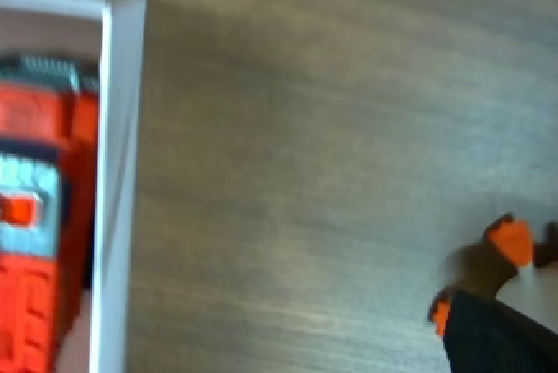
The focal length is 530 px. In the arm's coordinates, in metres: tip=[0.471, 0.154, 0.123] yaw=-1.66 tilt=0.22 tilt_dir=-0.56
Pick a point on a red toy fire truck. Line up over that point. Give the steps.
Red toy fire truck: pixel (0, 232)
Where the gripper would land: (201, 128)
Offset right in the image ~ -0.059 m
Offset up in the image ~ -0.011 m
Image right, in the arm's axes = (cos(yaw), sin(yaw)) = (cos(-1.66), sin(-1.66)) = (-0.089, -0.996)
Image up, in the arm's axes = (-sin(yaw), cos(yaw)) = (0.996, -0.089)
Move = offset right * image right + offset up * image up = -0.059 * (-0.089, -0.996) + (-0.011) * (0.996, -0.089) = (-0.006, 0.060) m
New position = tip + move = (0.471, 0.154) + (-0.006, 0.060) = (0.465, 0.214) m
Length of the move = sqrt((-0.006)**2 + 0.060**2) = 0.060 m
Lined up before the move (within 0.02 m)? 0.060 >= 0.02, so no
